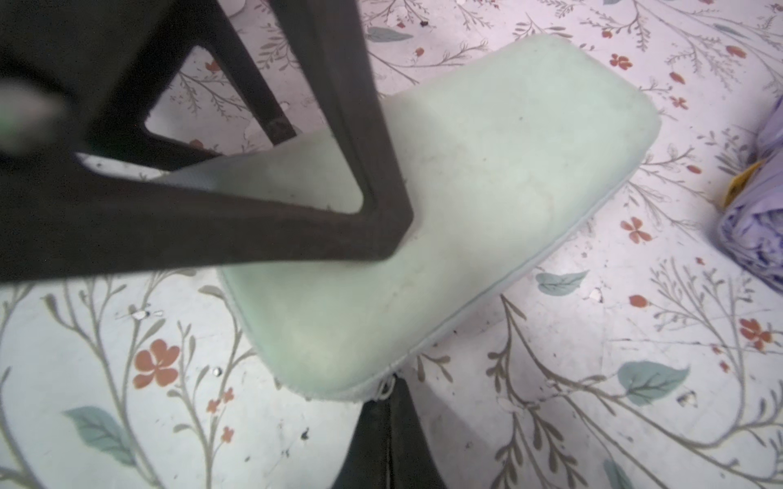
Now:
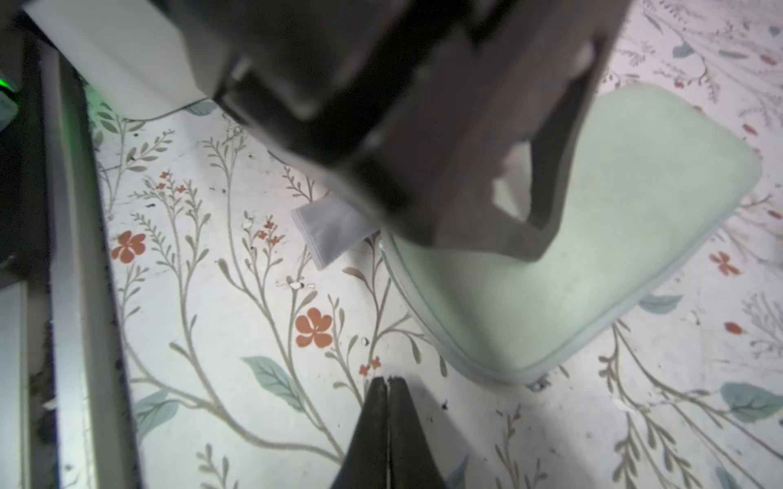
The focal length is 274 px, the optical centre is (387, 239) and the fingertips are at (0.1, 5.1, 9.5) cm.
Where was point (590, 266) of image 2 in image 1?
[442, 250]
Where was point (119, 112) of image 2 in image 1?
out of view
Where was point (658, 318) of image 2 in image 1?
[559, 300]
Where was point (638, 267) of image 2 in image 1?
[506, 246]
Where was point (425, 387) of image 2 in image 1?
[283, 416]
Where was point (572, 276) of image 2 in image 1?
[417, 266]
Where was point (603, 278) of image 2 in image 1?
[455, 264]
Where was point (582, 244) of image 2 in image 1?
[439, 225]
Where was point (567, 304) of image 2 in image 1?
[400, 302]
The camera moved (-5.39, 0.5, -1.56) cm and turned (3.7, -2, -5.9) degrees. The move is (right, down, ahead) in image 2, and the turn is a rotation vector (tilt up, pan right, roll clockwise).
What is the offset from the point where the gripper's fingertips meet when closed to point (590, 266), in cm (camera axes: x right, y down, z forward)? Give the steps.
Same point in image 1: (442, 250)
Lens distortion: small
With the camera's turn undone = (442, 250) rotated by (-3.7, 2, 5.9) degrees = (450, 274)
Parallax in x = 450 − 590 = -140 px
Pixels from centre = 450 − 387 = 63 px
Depth = (focal length × move right − pixels from centre × move ahead) ÷ parallax = (274 × (-5.39) − 63 × (-1.56)) ÷ (-140) = (-1476.86 − (-98.28)) ÷ (-140) = -1378.58 ÷ (-140) = 9.8 cm
Right of the camera = (x − centre x) × depth ÷ focal length = (590 − 387) × 9.8 ÷ 274 = 7.3 cm
Down from the camera = (y − centre y) × depth ÷ focal length = (266 − 239) × 9.8 ÷ 274 = 1.0 cm
Offset = (right, down, depth) − fingertips = (7.3, 1.0, 9.8) − (0.1, 5.1, 9.5) = (7.2, -4.1, 0.3) cm
Would the fingertips close on that exact spot? no
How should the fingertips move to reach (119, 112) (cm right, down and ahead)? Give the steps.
Same point in image 1: out of view, so can't triangulate
Estimated depth ≈ 15.5 cm
Right of the camera ≈ -15.3 cm
Down from the camera ≈ -6.7 cm
Offset = (right, down, depth) − fingertips = (-15.3, -6.7, 15.5) − (0.1, 5.1, 9.5) = (-15.4, -11.8, 6.0) cm
Would the fingertips close on that exact spot? no
